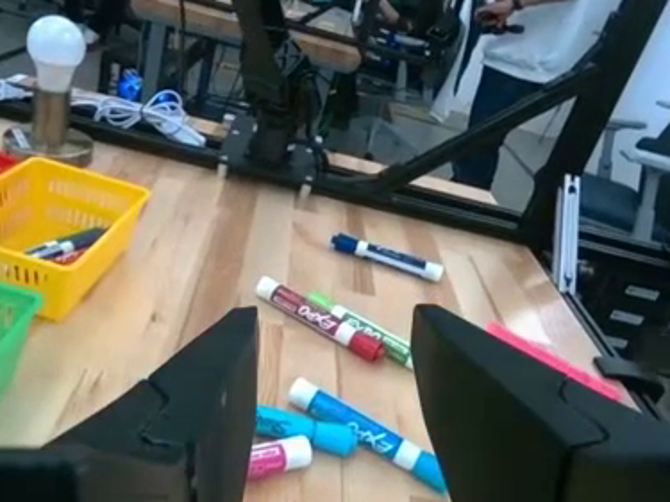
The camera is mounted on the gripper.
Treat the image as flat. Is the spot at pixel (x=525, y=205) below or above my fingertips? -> above
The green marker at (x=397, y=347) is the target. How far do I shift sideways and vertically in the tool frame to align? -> right by 7.7 centimetres / down by 19.1 centimetres
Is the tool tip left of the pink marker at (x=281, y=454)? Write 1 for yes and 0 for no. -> 0
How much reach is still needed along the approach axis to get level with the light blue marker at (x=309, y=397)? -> 23.5 centimetres
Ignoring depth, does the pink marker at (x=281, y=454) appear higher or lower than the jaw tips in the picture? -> lower
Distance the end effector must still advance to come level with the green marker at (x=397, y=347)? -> 31.4 centimetres
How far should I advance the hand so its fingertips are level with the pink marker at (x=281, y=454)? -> 18.2 centimetres
